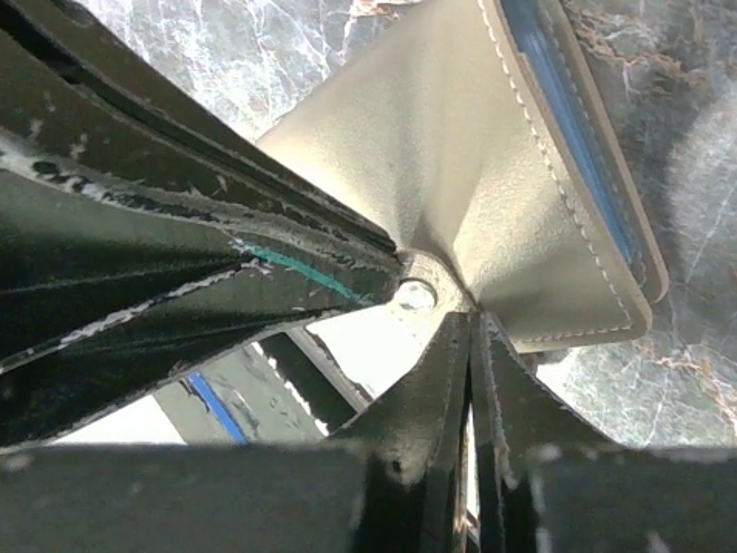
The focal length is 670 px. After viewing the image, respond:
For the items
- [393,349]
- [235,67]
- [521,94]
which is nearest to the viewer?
[521,94]

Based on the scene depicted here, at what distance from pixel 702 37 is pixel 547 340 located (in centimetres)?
6.5

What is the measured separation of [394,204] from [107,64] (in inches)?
2.52

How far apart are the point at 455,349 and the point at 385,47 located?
0.06 metres

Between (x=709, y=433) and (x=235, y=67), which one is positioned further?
(x=235, y=67)

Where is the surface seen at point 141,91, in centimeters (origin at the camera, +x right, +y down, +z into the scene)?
(-3.4, -2.9, 10.8)

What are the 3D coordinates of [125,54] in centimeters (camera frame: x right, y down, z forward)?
(-3.7, -3.5, 11.1)

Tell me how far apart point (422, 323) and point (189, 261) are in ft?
0.18

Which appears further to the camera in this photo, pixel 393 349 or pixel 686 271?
pixel 393 349

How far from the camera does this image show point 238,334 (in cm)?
14.2

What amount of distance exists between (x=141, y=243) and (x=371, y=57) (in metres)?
0.06

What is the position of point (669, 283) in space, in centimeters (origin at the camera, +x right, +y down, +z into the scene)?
(5.9, 0.2, 12.4)

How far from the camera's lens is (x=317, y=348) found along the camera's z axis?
24.5cm

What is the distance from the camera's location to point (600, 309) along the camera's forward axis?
0.401ft

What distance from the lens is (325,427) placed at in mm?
250

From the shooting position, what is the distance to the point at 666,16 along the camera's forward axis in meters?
0.11

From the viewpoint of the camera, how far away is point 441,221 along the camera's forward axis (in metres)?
0.14

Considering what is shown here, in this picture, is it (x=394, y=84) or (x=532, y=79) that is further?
(x=394, y=84)

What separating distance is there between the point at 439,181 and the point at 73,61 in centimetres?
6.7

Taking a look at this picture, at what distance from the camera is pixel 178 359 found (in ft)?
0.45

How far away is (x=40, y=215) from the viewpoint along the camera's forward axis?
106 millimetres

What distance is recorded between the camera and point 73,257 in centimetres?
11.4

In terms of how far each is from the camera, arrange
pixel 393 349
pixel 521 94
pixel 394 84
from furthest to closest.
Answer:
pixel 393 349
pixel 394 84
pixel 521 94
